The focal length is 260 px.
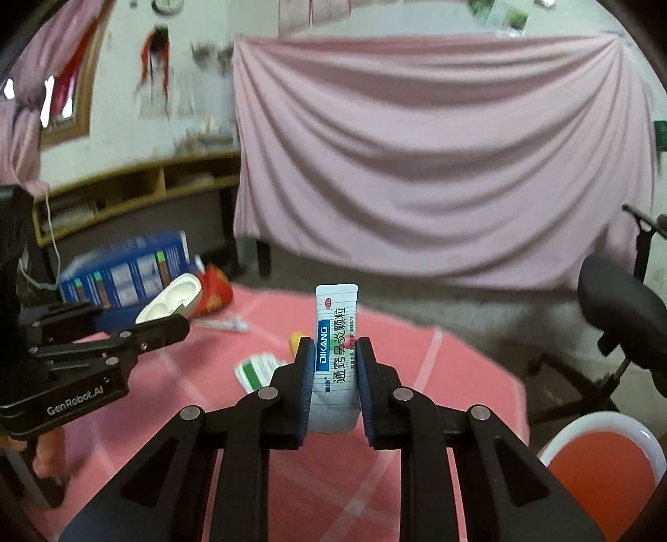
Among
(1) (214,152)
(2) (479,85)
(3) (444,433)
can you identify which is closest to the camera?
(3) (444,433)

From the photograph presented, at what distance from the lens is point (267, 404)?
7.3cm

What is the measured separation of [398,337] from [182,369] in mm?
217

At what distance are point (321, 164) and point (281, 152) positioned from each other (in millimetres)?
205

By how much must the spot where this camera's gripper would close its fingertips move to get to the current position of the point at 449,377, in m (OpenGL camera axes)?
(0.107, -0.054, -0.075)

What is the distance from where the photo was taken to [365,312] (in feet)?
0.975

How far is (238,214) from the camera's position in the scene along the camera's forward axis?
43.88 inches

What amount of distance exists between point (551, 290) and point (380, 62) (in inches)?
42.68

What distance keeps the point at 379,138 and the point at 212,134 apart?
2.499ft

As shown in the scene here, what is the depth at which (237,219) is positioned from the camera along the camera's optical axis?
1.121 metres

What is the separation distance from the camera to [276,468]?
12.7 cm

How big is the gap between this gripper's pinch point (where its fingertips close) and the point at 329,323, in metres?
0.014

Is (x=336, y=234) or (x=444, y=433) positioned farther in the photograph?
(x=336, y=234)

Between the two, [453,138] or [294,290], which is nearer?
[453,138]

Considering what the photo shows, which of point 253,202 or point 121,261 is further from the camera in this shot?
point 253,202

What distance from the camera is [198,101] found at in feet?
3.293

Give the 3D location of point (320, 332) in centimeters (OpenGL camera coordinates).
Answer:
(-0.5, -2.7, -12.6)

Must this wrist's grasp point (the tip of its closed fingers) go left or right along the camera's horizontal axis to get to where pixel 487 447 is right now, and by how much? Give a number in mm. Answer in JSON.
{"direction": "right", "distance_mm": 41}

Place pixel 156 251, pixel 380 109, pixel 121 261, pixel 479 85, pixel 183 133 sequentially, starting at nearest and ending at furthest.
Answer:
pixel 121 261 < pixel 156 251 < pixel 479 85 < pixel 380 109 < pixel 183 133

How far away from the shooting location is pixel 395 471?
12.7 cm

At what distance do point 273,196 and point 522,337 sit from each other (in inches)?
50.02

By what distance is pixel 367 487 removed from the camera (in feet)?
0.385

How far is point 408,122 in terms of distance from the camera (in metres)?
0.752

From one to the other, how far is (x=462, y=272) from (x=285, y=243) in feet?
2.500

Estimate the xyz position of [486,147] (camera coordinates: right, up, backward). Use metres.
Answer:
(0.507, 0.429, -0.643)

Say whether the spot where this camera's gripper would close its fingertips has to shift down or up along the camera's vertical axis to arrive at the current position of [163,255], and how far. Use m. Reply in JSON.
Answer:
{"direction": "up", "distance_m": 0.066}

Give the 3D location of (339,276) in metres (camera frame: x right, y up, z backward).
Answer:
(0.041, 0.013, -1.239)
